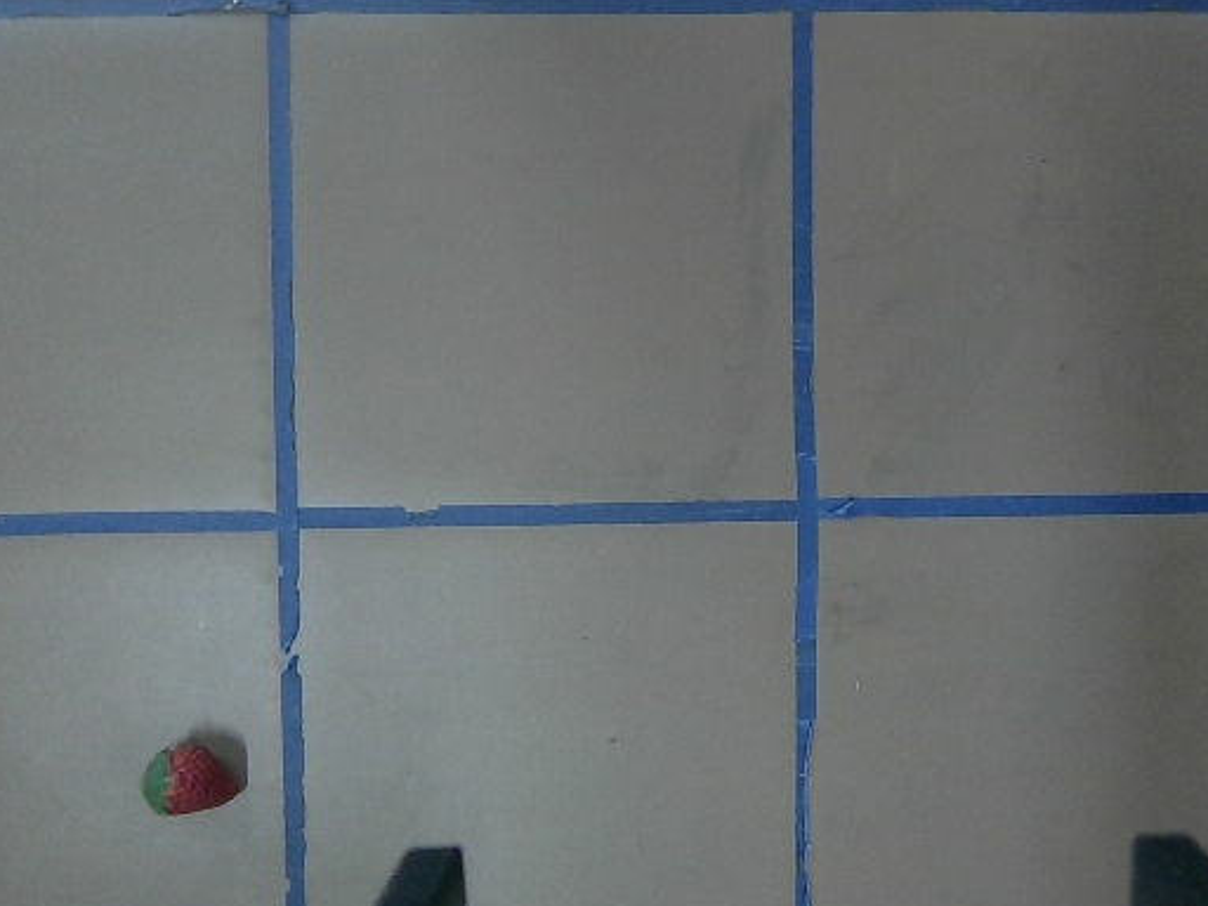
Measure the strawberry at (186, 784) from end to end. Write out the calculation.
Actual size ≈ 3.1 cm
Edges: (163, 753), (204, 808)
Apparent size = √((204 − 163)² + (808 − 753)²) = 69 px
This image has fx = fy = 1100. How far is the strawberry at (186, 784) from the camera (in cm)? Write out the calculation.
Distance from the camera = focal length × actual size / apparent size = 1100 × 3.1 / 69 = 49.4 cm
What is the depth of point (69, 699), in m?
0.510
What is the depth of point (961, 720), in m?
0.526
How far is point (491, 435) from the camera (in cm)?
51.2
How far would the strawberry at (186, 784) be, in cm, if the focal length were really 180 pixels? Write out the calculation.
Distance from the camera = focal length × actual size / apparent size = 180 × 3.1 / 69 = 8.1 cm
